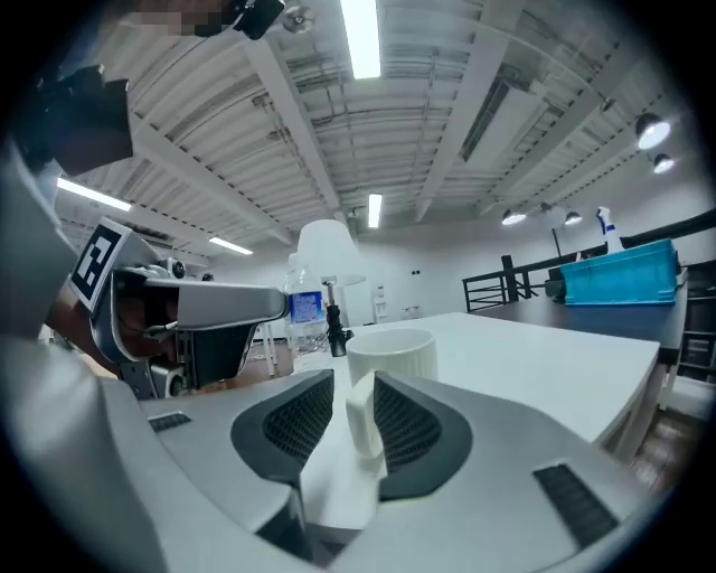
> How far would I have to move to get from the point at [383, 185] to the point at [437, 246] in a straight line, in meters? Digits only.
2.03
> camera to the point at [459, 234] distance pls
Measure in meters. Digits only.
3.83
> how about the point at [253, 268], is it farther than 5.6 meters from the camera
No
